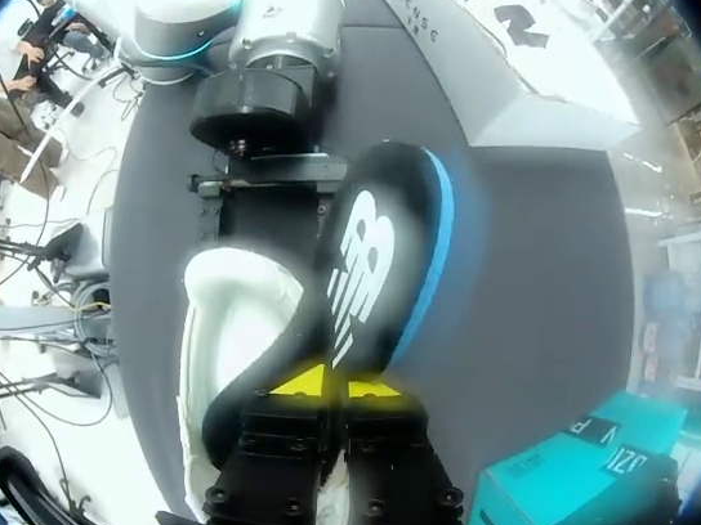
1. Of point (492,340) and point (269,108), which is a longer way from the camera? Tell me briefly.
Point (492,340), it's more distant.
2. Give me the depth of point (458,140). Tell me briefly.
Its depth is about 0.243 m.
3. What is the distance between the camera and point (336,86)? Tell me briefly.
0.243 m, roughly.
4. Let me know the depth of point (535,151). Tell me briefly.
Estimated at 0.248 m.
